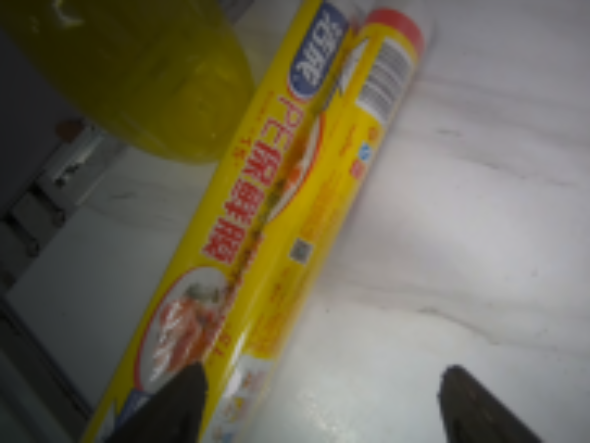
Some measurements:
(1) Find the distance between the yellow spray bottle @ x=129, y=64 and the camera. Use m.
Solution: ~0.128 meters
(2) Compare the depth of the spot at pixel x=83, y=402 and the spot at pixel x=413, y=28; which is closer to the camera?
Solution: the spot at pixel x=413, y=28
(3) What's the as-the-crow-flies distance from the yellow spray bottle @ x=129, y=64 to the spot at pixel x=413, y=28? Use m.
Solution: ~0.139 meters
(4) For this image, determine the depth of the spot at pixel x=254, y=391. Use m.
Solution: ~0.150 meters
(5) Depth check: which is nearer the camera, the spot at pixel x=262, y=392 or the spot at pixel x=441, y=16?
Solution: the spot at pixel x=262, y=392
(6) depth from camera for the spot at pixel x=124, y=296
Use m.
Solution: ~0.202 meters
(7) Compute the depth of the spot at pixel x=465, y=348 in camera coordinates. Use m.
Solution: ~0.155 meters
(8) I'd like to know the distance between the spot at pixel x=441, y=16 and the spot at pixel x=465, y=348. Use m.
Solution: ~0.202 meters
